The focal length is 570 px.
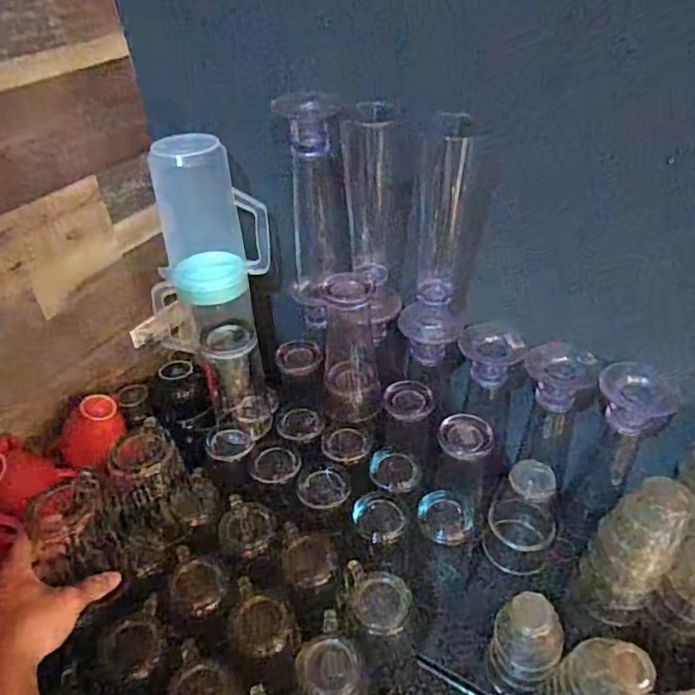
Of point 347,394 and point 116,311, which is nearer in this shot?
point 347,394

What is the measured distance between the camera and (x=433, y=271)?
25.83 inches

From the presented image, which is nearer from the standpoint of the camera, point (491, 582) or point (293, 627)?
point (293, 627)

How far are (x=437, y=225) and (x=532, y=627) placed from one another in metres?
0.411

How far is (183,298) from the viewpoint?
2.616 feet

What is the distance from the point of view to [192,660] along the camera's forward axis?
0.517 metres

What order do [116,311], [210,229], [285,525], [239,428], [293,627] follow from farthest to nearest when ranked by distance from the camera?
[116,311] → [210,229] → [239,428] → [285,525] → [293,627]

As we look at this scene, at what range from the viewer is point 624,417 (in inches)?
24.43

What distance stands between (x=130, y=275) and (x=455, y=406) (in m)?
0.528

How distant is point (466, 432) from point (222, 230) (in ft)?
1.381

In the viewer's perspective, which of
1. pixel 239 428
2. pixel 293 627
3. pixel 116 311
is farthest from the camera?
pixel 116 311

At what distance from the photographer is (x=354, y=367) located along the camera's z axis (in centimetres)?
70.1

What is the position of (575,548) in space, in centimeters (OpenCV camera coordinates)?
(27.6, 24.4, 68.9)

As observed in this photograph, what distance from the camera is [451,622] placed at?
0.646 m

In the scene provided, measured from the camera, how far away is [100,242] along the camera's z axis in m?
0.806

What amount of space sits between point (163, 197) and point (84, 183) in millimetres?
119

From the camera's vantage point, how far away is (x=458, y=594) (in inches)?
26.31

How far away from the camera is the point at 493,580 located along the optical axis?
0.681m

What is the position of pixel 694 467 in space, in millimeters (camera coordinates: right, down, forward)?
(366, 127, 599)

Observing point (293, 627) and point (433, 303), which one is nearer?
point (293, 627)

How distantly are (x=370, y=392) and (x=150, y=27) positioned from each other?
0.527 metres

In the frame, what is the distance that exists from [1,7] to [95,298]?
1.213 feet

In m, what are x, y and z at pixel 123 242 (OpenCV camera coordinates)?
(-0.331, -0.155, 0.839)
